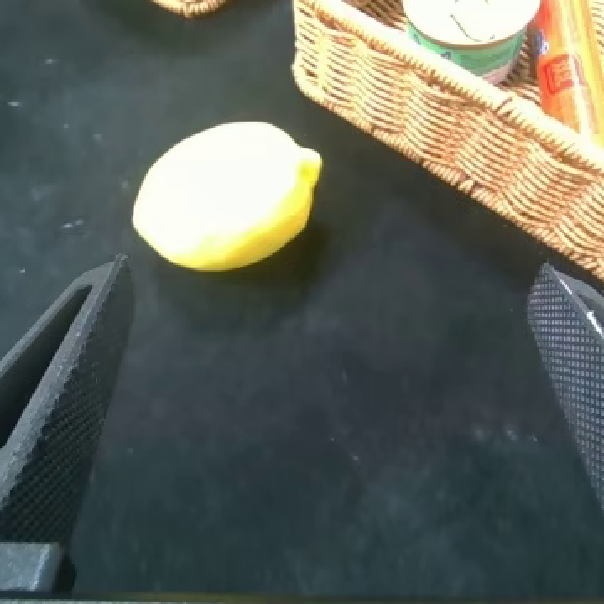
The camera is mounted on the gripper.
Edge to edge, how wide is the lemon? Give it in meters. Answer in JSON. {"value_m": 0.080}
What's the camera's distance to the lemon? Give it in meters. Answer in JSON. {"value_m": 0.239}
